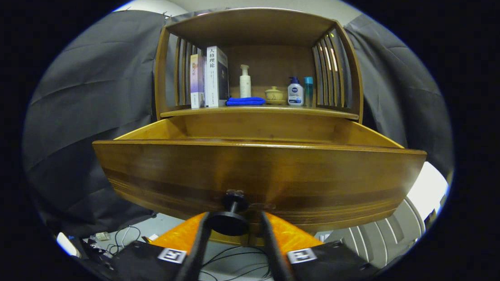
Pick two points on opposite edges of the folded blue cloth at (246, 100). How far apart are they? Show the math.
Physical size ≈ 13.6 cm
Edge pixels: (225, 102), (265, 100)
Size in pixels = √((265 − 225)² + (102 − 100)²) = 40 px
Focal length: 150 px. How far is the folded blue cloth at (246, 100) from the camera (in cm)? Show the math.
Distance from the camera = focal length × physical size ÷ size in pixels = 150 × 13.6 ÷ 40 = 51.0 cm
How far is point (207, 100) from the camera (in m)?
0.499
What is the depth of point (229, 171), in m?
0.136
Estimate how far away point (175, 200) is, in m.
0.175
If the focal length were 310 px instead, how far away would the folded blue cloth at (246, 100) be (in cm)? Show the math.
Distance from the camera = focal length × physical size ÷ size in pixels = 310 × 13.6 ÷ 40 = 105.4 cm
